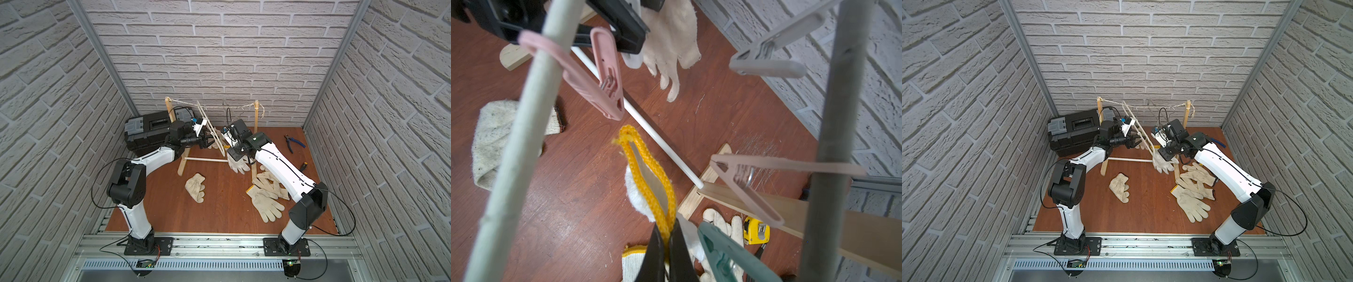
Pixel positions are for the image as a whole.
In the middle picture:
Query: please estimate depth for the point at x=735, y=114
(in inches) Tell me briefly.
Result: Estimated at 15.7 inches.
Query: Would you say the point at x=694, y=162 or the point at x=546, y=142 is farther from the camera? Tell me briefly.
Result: It would be the point at x=694, y=162.
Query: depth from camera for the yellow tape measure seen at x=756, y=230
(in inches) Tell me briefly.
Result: About 13.7 inches from the camera.
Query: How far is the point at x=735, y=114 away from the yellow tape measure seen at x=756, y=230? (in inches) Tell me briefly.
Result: They're about 9.9 inches apart.
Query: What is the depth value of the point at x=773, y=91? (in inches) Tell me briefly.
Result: The camera is 17.9 inches from the point at x=773, y=91.
